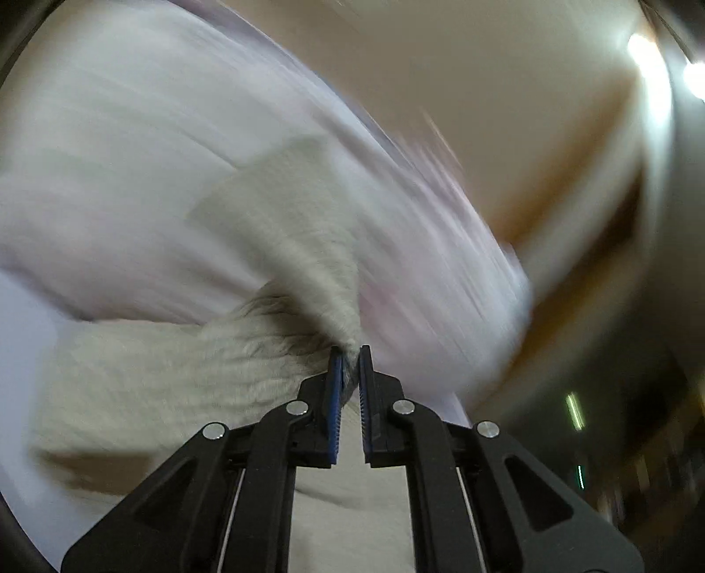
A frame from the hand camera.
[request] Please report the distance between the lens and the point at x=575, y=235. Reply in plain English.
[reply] Around 24.4 inches.
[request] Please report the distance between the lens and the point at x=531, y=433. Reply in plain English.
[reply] Around 74.1 inches.
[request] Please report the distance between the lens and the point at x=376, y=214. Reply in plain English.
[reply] Around 11.1 inches.
